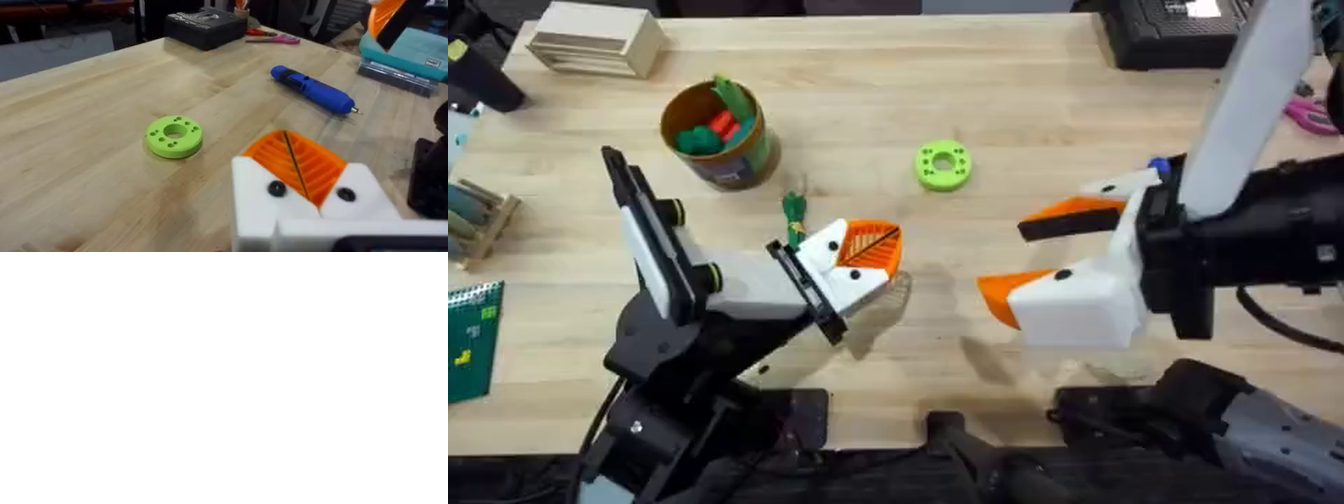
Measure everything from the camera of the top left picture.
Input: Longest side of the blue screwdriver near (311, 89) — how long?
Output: Around 0.212 m.
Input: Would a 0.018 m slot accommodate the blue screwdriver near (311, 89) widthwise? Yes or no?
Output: No.
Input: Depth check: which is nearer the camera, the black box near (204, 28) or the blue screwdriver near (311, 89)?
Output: The blue screwdriver.
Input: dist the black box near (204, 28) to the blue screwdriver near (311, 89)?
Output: Around 0.341 m.
